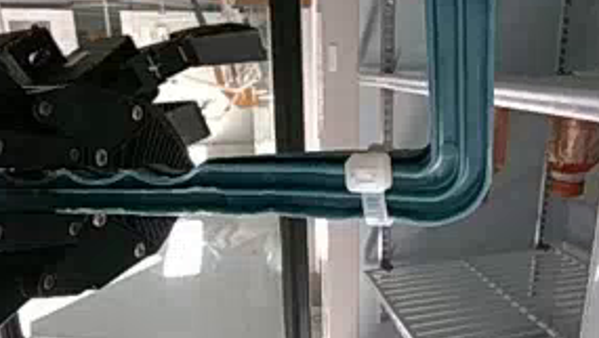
Input: Estimate depth: the spot at pixel (360, 66). Reply in plain English.
Output: Roughly 60.5 cm from the viewpoint.
Input: How far is the spot at pixel (375, 238) away from the spot at pixel (274, 255)? Reply in plain English.
Output: Around 16.0 cm, point to point.
Input: is the camera less than 32 cm away from the spot at pixel (505, 129)
Output: no
